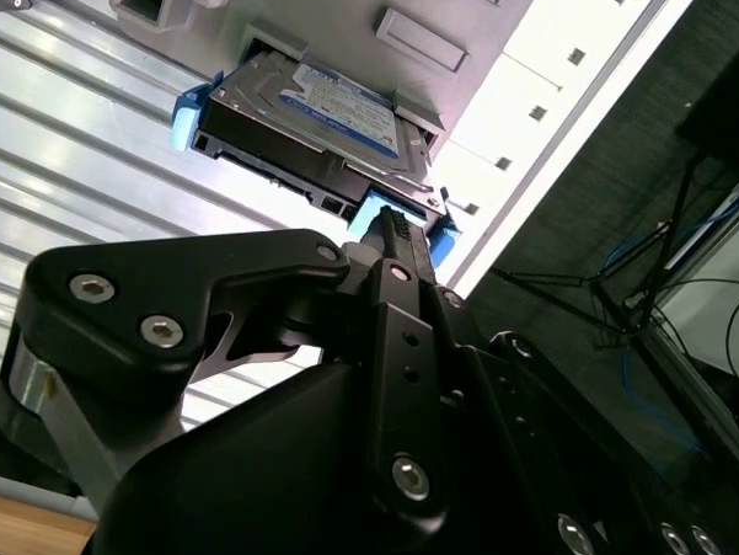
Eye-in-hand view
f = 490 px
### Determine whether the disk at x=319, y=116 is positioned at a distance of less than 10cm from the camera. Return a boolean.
False

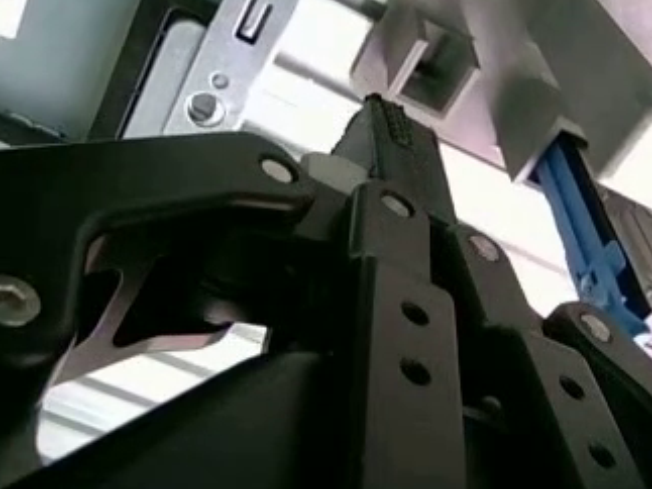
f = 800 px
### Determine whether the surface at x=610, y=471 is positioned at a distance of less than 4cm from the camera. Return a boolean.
False

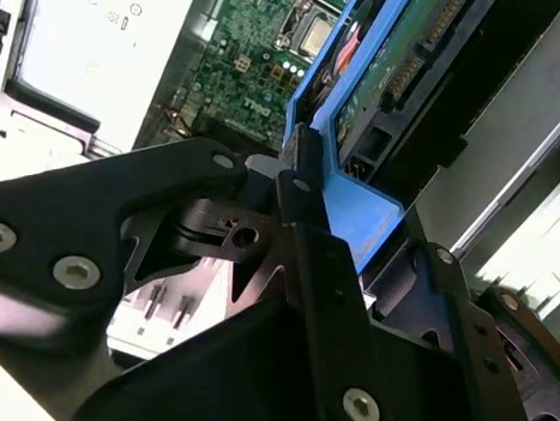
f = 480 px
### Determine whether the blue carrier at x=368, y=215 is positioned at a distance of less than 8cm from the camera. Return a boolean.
False

